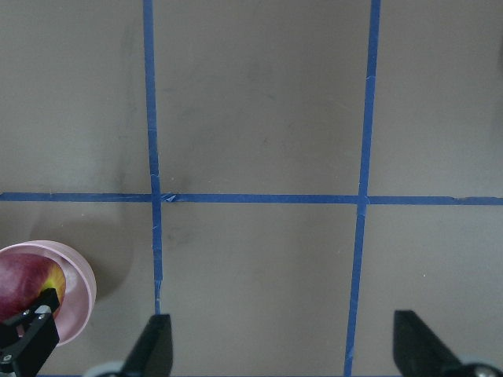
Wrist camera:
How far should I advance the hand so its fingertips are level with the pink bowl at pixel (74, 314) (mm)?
235 millimetres
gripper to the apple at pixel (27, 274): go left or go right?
Left
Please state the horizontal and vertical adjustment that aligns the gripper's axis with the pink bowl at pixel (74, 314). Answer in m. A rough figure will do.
Left by 0.21 metres, down by 0.11 metres
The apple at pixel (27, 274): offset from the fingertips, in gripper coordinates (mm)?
Left by 229 millimetres, down by 42 millimetres, forward by 180 millimetres
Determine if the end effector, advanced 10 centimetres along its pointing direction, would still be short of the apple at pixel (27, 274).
Yes
